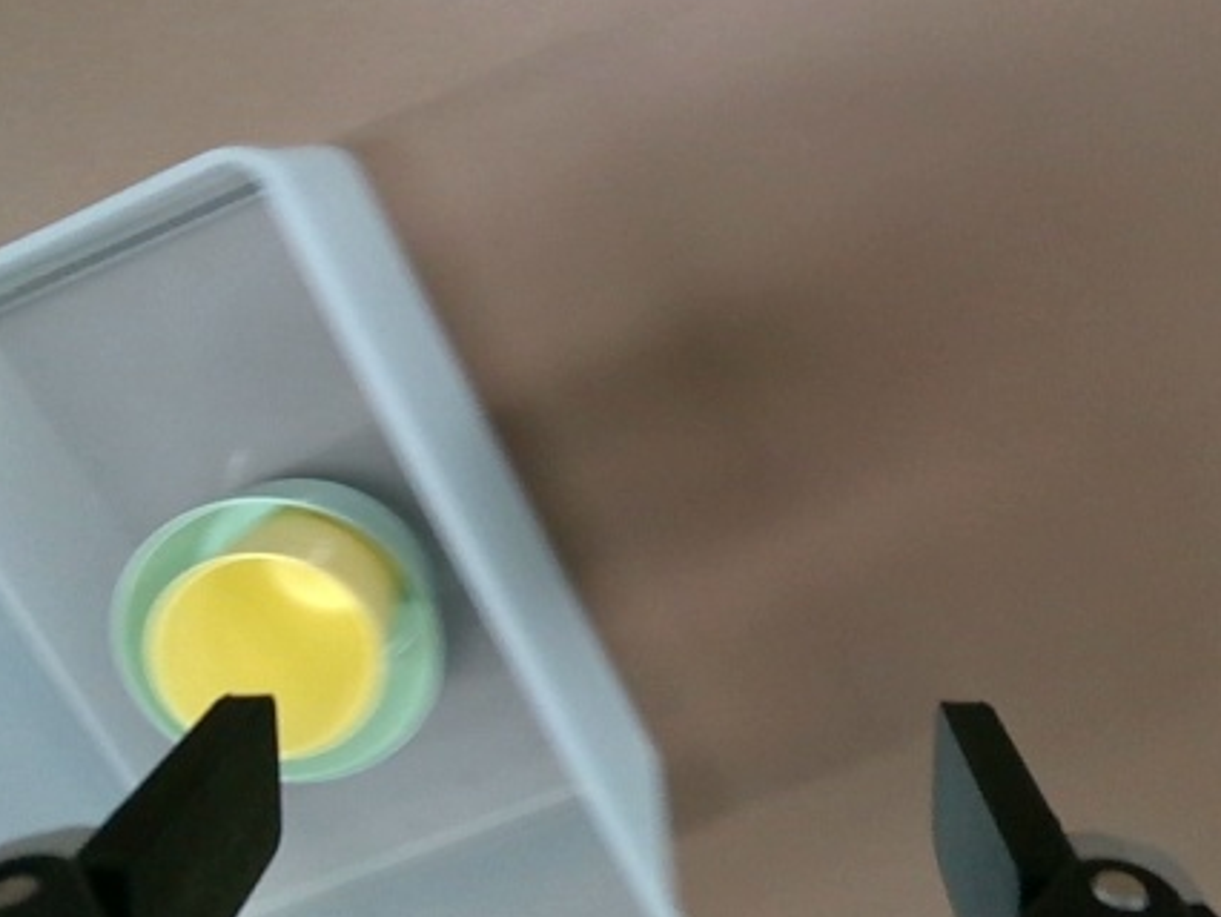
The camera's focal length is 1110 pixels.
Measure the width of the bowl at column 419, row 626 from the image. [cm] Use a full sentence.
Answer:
The true width of the bowl at column 419, row 626 is 11.9cm.
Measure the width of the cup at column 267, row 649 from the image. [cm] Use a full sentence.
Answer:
The true width of the cup at column 267, row 649 is 11.7cm.
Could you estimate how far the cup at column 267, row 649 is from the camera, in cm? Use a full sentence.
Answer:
Relative to the camera, the cup at column 267, row 649 sits at a depth of 37.7cm.
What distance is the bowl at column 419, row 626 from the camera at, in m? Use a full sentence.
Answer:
In this image, the depth of the bowl at column 419, row 626 is roughly 0.419m.
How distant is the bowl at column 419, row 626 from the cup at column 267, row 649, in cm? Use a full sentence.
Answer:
As the crow flies, the cup at column 267, row 649 to the bowl at column 419, row 626 is 6.0cm.
